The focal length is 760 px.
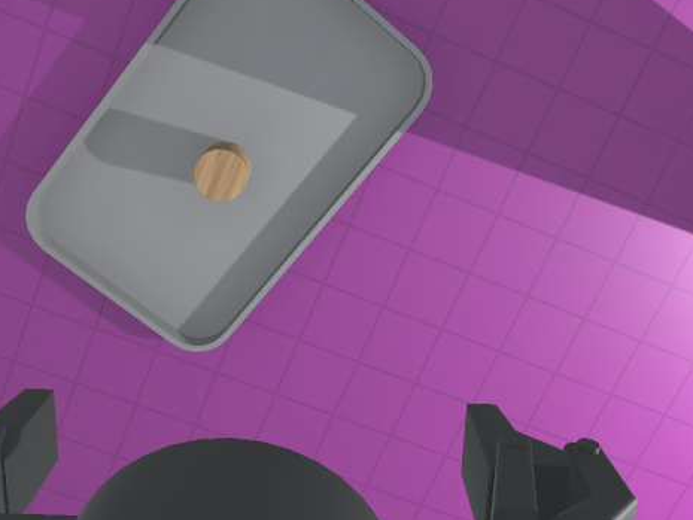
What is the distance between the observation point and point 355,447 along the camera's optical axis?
1.446 ft

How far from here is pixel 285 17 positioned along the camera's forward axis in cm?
36.6

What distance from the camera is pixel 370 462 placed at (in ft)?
1.456

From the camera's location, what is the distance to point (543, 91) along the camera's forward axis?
1.265ft

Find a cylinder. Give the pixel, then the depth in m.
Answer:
(222, 172), 0.362 m

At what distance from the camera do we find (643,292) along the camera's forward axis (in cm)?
42.0

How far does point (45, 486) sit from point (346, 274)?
0.215 metres

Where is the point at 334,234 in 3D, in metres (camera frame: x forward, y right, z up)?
(0.403, -0.006, 0.013)

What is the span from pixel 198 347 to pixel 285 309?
50mm

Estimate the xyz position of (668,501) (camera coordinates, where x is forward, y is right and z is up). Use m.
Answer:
(0.460, 0.191, -0.143)

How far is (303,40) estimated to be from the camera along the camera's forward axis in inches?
14.57

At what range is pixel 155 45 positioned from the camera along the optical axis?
367 millimetres

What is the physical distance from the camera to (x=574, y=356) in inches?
16.91

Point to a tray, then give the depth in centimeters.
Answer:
[252,88], 37.6 centimeters

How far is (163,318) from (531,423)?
21.6 centimetres
